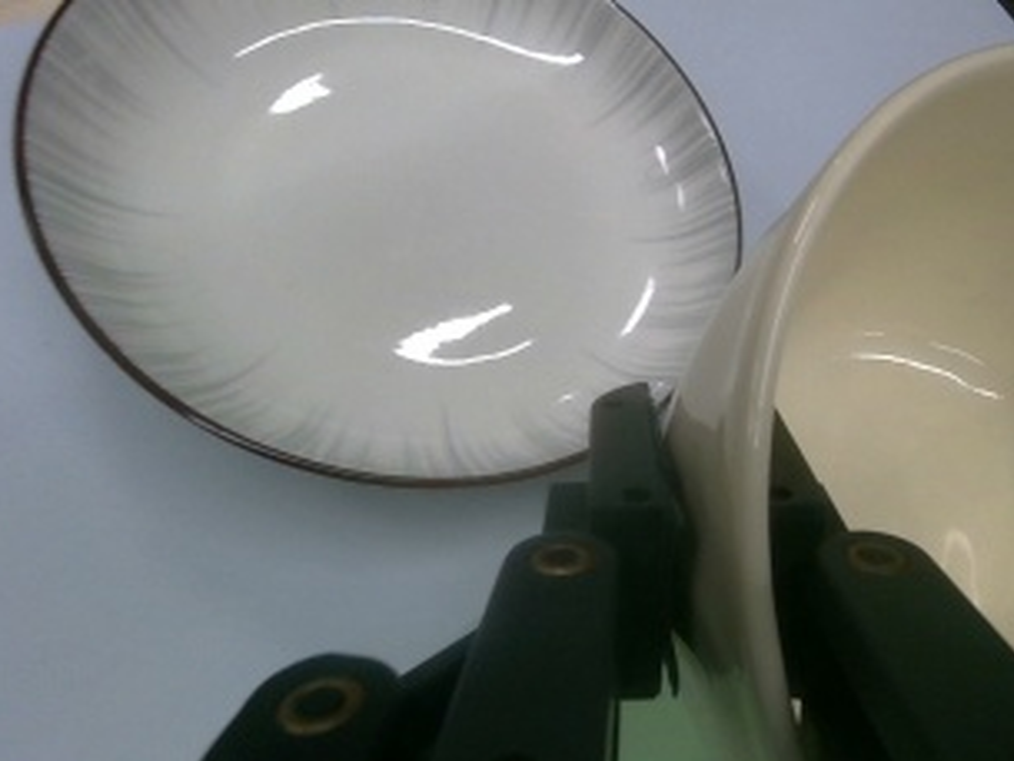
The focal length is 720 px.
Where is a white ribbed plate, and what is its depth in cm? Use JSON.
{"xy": [370, 234], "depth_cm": 20.1}
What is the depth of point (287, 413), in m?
0.166
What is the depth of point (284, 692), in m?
0.058
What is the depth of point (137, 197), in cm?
17.6
